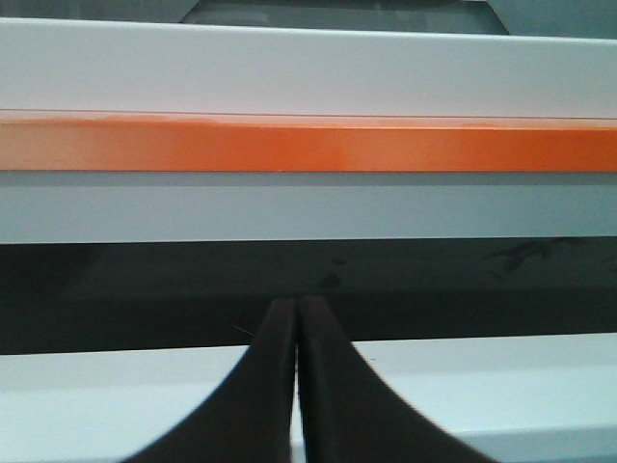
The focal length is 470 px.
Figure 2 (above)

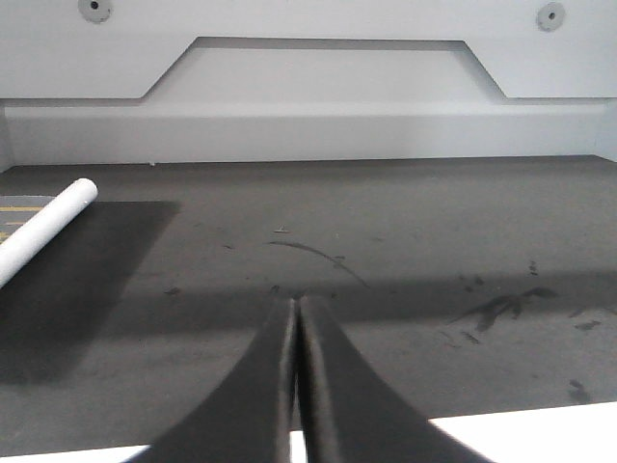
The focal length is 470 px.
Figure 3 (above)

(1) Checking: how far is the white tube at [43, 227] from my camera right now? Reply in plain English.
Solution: Roughly 56.9 cm from the viewpoint.
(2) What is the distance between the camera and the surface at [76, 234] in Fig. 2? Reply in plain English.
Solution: It's 22.5 cm away.
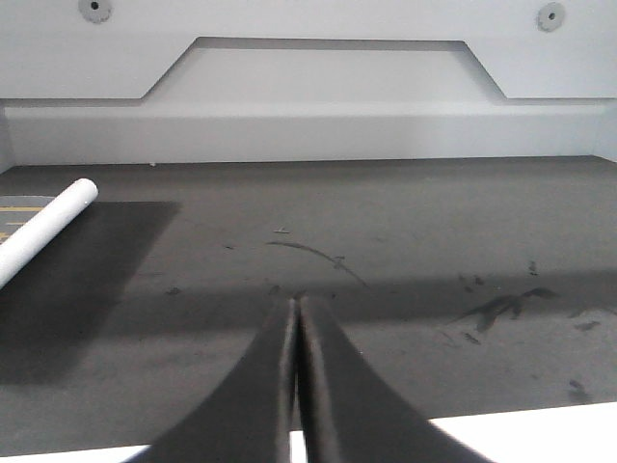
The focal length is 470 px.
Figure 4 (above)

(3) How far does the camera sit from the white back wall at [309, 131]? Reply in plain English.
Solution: 98.5 cm or so.
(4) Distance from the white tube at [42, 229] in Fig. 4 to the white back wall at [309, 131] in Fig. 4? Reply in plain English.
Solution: It comes to 56.1 cm.
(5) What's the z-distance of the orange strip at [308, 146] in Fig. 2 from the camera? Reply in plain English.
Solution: About 20.1 cm from the camera.
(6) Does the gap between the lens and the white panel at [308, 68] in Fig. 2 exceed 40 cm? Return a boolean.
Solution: false
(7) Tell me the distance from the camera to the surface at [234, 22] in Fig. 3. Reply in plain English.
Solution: Depth: 87.5 cm.
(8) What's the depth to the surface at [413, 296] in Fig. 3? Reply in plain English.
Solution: 48.5 cm from the camera.
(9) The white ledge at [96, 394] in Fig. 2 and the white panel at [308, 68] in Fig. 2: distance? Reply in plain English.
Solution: It's about 18.1 cm.
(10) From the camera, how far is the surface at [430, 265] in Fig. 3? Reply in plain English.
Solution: Maybe 55.1 cm.
